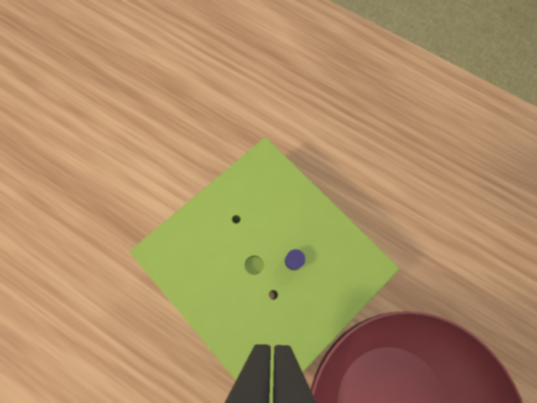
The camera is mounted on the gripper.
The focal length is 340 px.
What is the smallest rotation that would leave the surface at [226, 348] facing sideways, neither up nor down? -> 90°.
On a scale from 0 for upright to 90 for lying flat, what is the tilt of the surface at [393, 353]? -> 90°.
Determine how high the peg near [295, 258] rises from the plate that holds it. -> 0.9cm.
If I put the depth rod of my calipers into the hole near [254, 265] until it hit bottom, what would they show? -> 0.5cm.
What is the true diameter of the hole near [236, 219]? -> 0.4cm.
